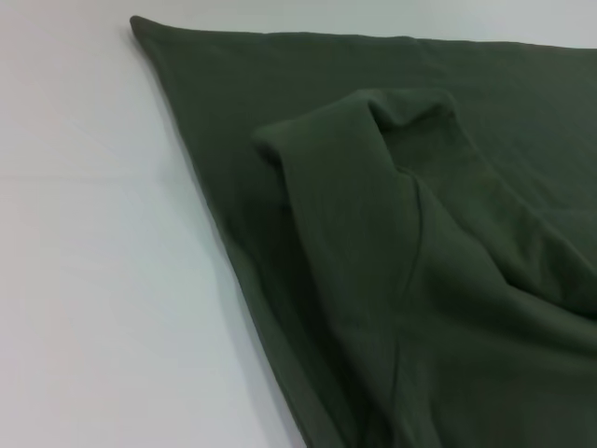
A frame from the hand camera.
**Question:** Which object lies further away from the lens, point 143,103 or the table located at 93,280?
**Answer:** Point 143,103

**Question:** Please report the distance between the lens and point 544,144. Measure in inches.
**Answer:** 16.2 in

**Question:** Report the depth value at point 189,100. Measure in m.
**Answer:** 0.352 m

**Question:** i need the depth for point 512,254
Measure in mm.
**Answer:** 313 mm

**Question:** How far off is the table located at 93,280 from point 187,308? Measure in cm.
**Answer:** 4.1 cm

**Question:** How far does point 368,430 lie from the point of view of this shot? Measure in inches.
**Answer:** 8.6 in

